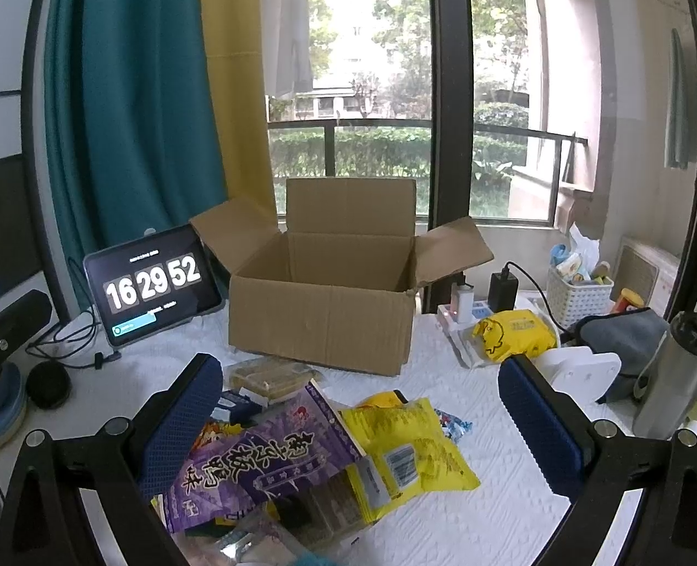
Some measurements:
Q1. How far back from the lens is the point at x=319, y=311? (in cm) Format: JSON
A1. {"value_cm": 45.7}

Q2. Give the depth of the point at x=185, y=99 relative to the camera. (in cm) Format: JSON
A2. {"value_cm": 45.8}

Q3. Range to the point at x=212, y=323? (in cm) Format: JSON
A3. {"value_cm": 59.1}

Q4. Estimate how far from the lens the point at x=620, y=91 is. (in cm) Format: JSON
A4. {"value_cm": 133.6}

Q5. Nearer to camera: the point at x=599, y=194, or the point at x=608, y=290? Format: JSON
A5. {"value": "point at x=608, y=290"}

